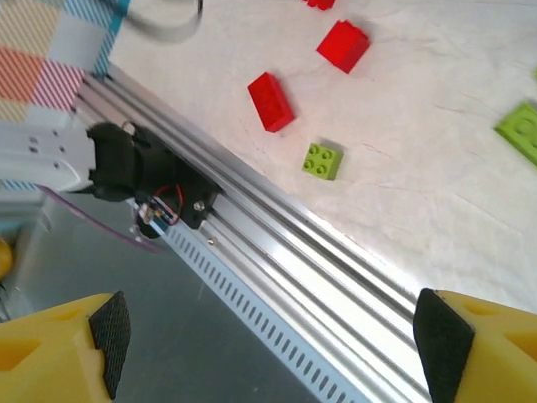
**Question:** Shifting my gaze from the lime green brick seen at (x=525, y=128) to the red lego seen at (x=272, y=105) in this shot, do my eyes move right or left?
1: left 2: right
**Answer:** 1

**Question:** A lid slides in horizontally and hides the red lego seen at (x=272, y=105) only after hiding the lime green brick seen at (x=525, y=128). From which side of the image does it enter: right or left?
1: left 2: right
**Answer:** 2

